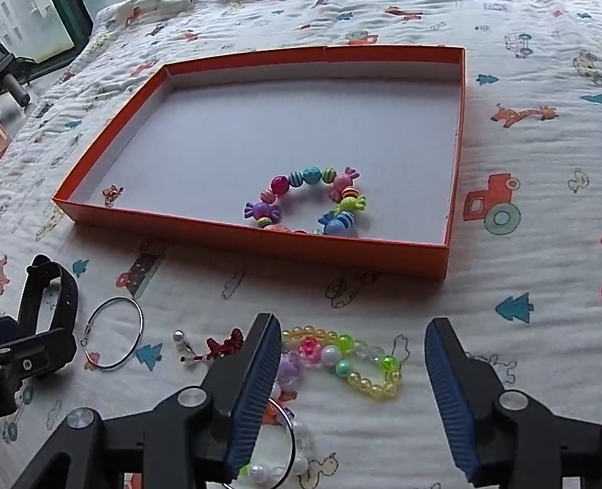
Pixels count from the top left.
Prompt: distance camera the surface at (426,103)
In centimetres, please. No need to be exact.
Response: 26 centimeters

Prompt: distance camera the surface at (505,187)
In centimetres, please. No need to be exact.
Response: 20 centimeters

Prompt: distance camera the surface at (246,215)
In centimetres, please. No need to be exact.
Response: 23 centimeters

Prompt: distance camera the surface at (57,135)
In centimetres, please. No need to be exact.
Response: 42 centimeters

